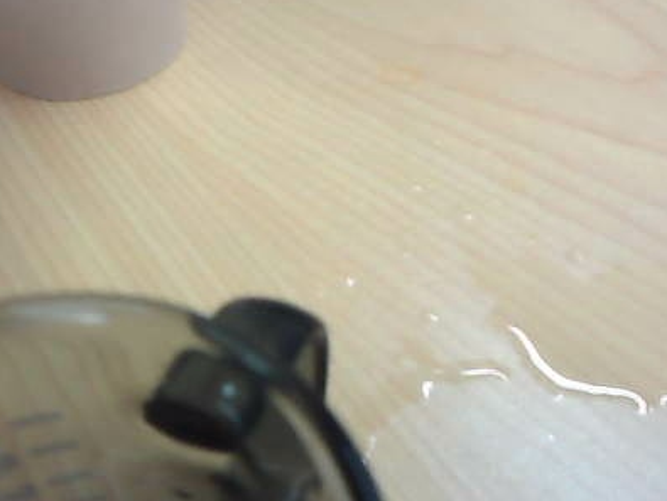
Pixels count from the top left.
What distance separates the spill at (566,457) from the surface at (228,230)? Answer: They're about 3.1 inches apart.
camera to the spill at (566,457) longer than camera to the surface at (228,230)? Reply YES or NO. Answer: NO.
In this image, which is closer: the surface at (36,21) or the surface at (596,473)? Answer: The surface at (596,473), by the look of it.
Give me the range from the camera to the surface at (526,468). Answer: The depth is 4.7 inches.
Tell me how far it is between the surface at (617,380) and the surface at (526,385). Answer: Looks like 0.6 inches.
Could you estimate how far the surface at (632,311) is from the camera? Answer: Around 5.5 inches.
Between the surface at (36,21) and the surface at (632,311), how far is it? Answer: It comes to 5.5 inches.
